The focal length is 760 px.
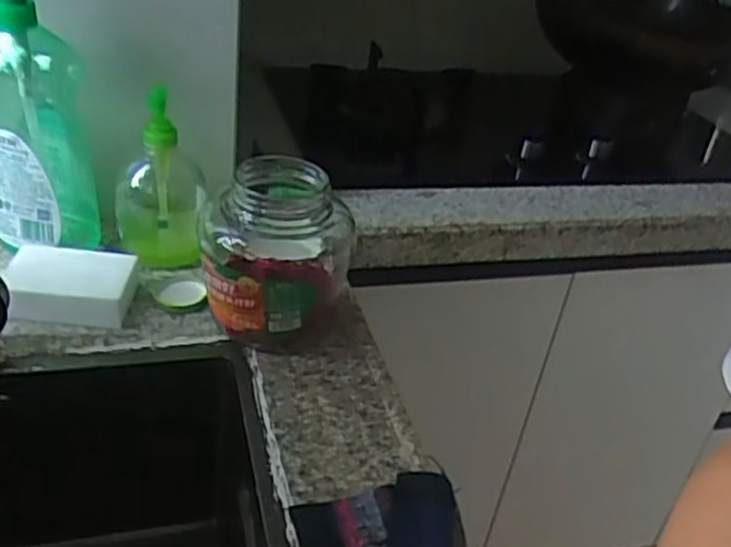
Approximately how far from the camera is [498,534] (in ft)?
4.42

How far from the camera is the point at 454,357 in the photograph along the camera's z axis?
3.463 feet

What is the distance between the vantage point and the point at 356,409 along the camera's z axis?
0.60 m

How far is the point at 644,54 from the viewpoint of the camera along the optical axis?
1.19 m

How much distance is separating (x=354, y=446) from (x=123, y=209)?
32.4 centimetres

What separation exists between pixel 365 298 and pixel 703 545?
2.029 ft

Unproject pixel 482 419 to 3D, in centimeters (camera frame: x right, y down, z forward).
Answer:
(18.0, 22.5, 116.4)

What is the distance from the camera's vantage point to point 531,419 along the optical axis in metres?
1.20

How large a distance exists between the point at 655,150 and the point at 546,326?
0.36m

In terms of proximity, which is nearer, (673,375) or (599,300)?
(599,300)

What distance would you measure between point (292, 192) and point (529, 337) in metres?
0.52

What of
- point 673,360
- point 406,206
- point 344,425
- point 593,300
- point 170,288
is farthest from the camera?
point 673,360

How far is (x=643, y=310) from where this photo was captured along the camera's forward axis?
111.1 centimetres

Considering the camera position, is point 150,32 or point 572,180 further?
point 572,180

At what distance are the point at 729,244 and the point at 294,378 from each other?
692 millimetres

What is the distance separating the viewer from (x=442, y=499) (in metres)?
0.51

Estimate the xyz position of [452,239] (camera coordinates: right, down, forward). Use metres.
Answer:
(0.102, -0.040, 0.883)

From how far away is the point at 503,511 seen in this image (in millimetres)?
1315

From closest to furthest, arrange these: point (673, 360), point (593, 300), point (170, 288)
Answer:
point (170, 288), point (593, 300), point (673, 360)

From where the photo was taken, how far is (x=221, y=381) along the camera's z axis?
0.62 metres

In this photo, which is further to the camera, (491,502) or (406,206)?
(491,502)

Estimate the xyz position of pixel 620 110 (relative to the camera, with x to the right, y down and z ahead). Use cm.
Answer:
(38.9, -24.9, 115.5)

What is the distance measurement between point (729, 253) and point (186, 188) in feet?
2.44
